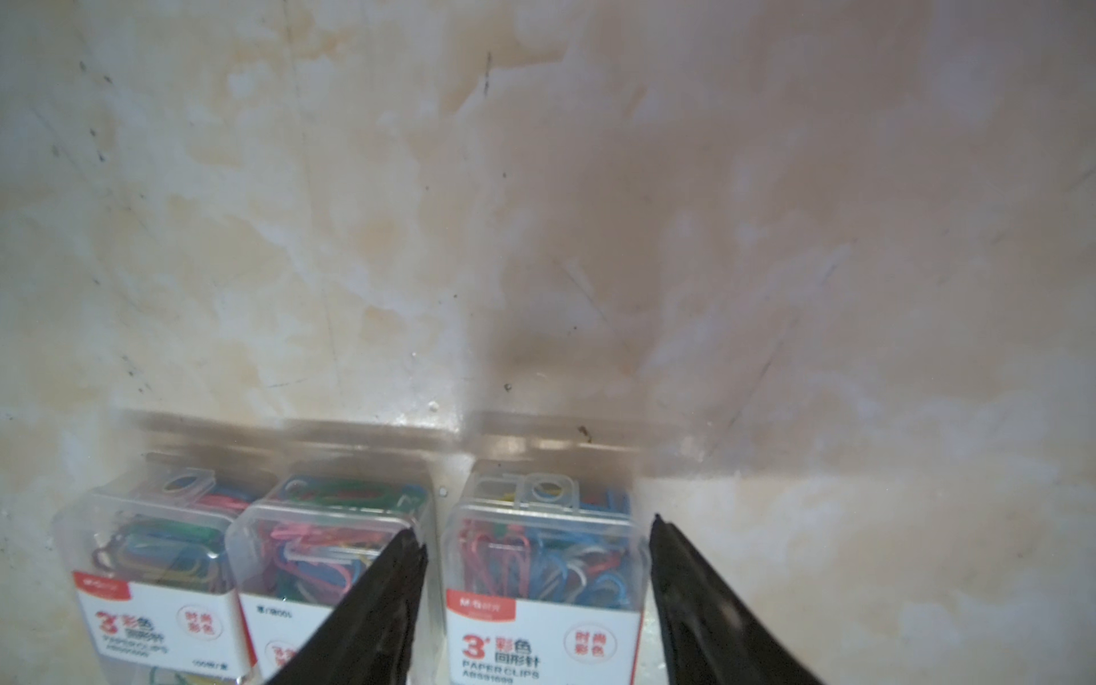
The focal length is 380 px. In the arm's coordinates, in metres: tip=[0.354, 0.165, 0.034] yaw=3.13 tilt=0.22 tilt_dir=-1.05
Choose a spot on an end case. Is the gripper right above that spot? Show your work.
End case: pixel (546, 569)
Going straight down, the gripper lands at: (538, 543)
Offset right in the image ~ 0.002 m
Offset up in the image ~ -0.006 m
Image right, in the arm's axes = (cos(yaw), sin(yaw)) = (cos(3.13), sin(3.13)) = (-1.000, 0.012)
Image up, in the arm's axes = (-sin(yaw), cos(yaw)) = (-0.012, -1.000)
Move = offset right * image right + offset up * image up = 0.002 * (-1.000, 0.012) + (-0.006) * (-0.012, -1.000) = (-0.002, 0.006) m
New position = tip + move = (0.354, 0.165) + (-0.002, 0.006) = (0.352, 0.171) m
Length of the move = sqrt((-0.002)**2 + 0.006**2) = 0.006 m
Lined up (within 0.02 m)? 0.006 < 0.02, so yes
